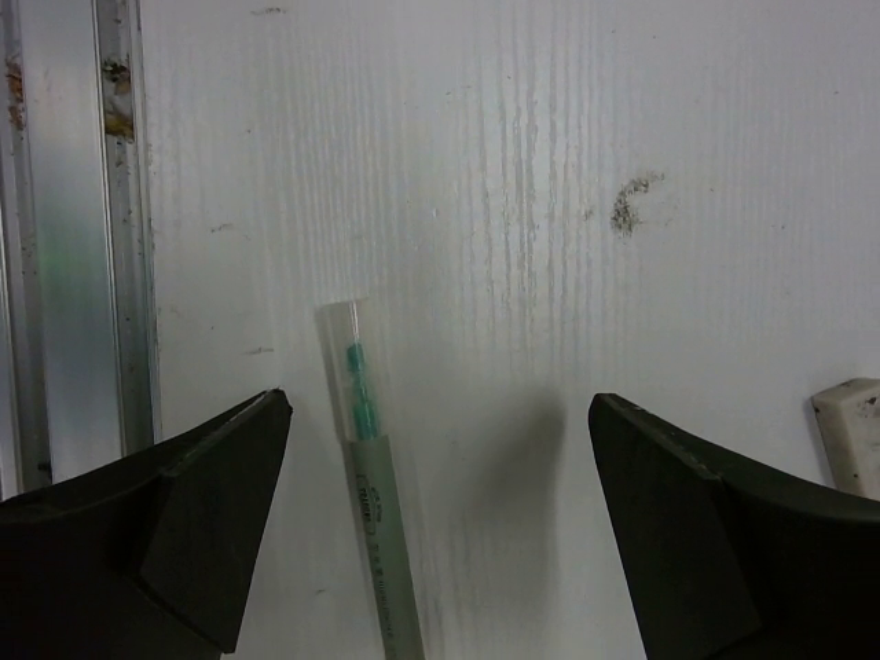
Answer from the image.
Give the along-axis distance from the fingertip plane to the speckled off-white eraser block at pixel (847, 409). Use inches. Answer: Roughly 0.4 inches.
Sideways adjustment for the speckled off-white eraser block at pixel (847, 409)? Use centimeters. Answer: Should be 12.9 centimeters right.
